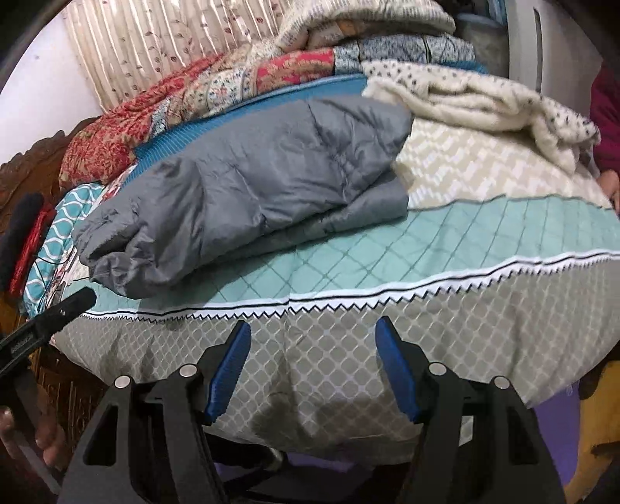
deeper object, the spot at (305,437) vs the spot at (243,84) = The spot at (243,84)
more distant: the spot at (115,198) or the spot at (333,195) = The spot at (115,198)
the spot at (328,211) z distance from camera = 208 mm
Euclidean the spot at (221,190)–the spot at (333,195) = 100 mm
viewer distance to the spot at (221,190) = 198 mm
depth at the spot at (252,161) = 203 mm
